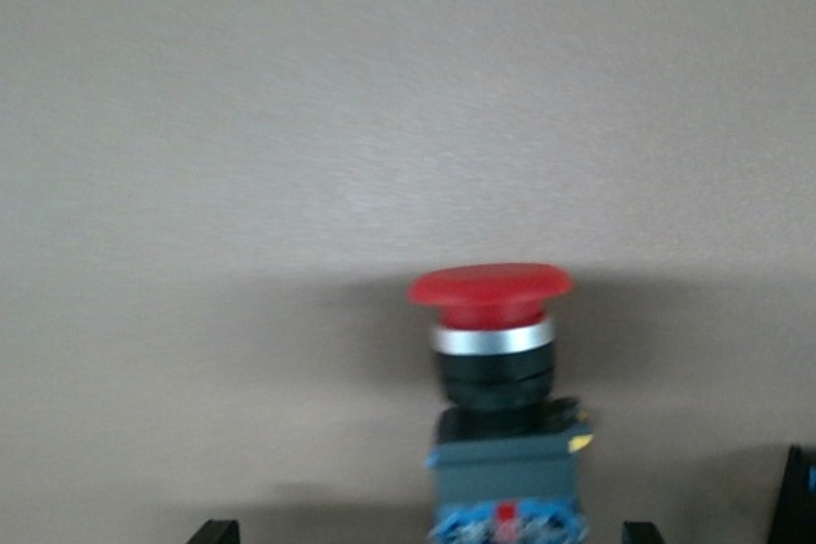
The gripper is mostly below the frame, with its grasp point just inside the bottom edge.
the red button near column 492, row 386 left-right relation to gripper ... right
